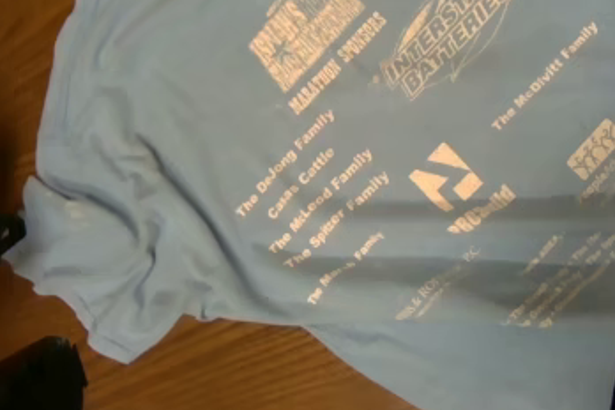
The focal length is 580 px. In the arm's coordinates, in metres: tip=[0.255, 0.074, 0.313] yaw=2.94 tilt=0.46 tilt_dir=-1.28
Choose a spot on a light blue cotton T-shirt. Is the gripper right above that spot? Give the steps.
Light blue cotton T-shirt: pixel (449, 131)
Spot straight below the gripper: (453, 196)
Error right in the picture: about -0.002 m
Error up in the picture: about 0.046 m
Picture right, in the arm's axes = (cos(yaw), sin(yaw)) = (cos(2.94), sin(2.94)) = (-0.980, 0.200)
Picture up, in the arm's axes = (-sin(yaw), cos(yaw)) = (-0.200, -0.980)
Move = error right * picture right + error up * picture up = -0.002 * (-0.980, 0.200) + 0.046 * (-0.200, -0.980) = (-0.007, -0.045) m
Target = tip + move = (0.255, 0.074) + (-0.007, -0.045) = (0.248, 0.029) m
Distance to move = sqrt((-0.007)^2 + (-0.045)^2) = 0.046 m
Lined up (within 0.02 m)? 0.046 >= 0.02, so no
